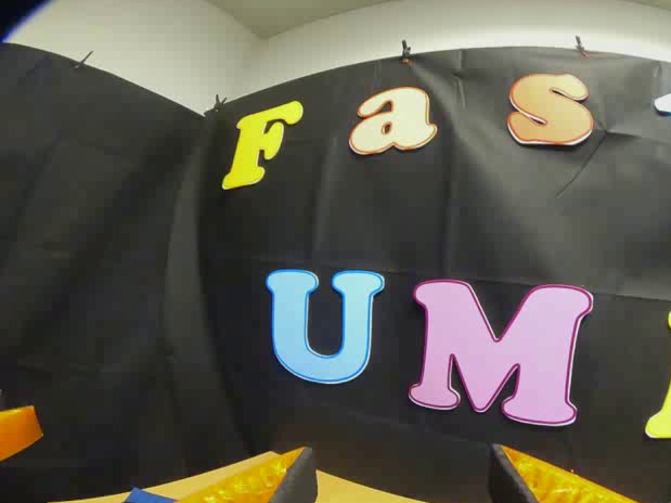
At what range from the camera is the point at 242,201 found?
116.9cm

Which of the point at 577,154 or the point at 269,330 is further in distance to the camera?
the point at 269,330

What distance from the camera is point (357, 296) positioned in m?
0.824

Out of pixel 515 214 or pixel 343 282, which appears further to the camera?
pixel 343 282

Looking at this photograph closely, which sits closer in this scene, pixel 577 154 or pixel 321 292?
pixel 577 154

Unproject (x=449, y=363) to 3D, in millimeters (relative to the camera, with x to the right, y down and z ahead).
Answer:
(236, 266, 666)

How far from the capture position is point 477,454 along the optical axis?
1.915ft

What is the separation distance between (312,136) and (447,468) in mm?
1104

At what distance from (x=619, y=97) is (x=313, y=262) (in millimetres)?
926

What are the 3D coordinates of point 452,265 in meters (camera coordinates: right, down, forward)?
(0.247, 0.029, 0.707)

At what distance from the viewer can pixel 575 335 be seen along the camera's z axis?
0.527 metres

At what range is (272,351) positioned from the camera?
3.155 ft

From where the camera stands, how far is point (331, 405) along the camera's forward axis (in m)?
0.820

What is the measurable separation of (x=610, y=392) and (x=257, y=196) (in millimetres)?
1142

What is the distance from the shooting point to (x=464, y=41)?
0.865 metres

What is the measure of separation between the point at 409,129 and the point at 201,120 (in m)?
0.951

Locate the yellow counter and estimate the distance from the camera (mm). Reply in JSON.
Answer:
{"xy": [345, 497], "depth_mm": 664}

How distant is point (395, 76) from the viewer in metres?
0.917
